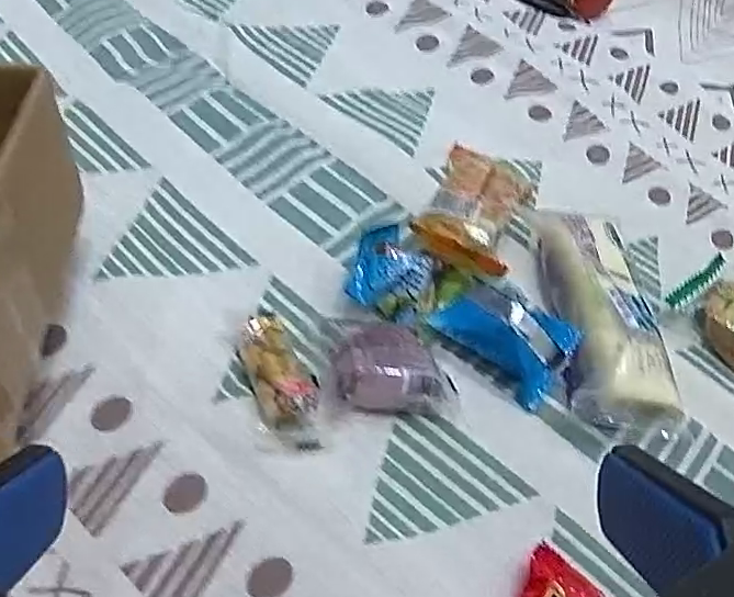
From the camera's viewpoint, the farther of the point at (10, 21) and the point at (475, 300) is the point at (10, 21).
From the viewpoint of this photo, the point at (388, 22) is 52.8 cm away.
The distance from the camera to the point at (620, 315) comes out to 35.2 cm.
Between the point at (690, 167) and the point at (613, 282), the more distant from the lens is the point at (690, 167).
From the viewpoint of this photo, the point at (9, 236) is 25.6 cm away.
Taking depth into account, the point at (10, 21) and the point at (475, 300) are 33.5 cm apart.
